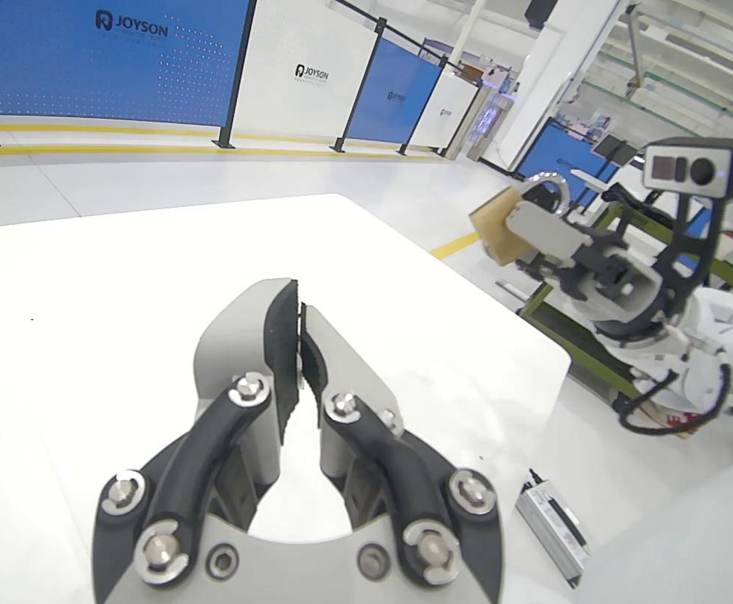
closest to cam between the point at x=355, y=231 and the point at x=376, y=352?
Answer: point at x=376, y=352
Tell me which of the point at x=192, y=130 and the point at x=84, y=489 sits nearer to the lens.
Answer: point at x=84, y=489
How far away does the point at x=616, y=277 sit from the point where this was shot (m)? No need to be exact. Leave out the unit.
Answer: 0.26
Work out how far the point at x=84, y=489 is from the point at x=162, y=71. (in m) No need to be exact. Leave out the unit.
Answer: 2.46
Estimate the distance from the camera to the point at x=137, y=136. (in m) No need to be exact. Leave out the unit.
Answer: 2.00
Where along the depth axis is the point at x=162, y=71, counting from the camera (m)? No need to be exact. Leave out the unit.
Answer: 1.90
